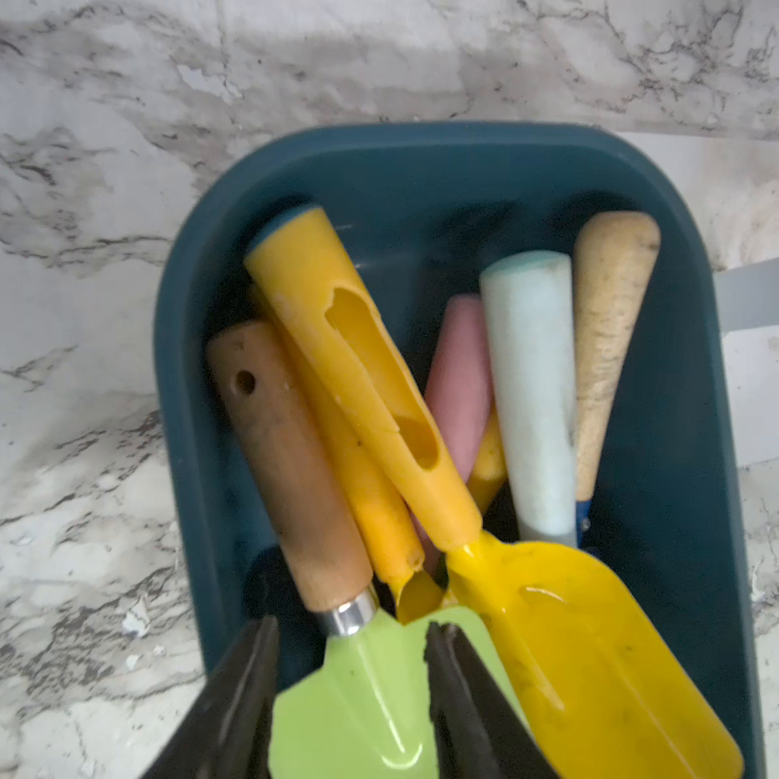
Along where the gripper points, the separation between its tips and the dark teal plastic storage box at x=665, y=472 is 6 cm.
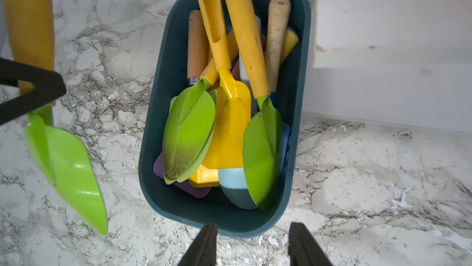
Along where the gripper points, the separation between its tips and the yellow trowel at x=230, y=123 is 12 cm.
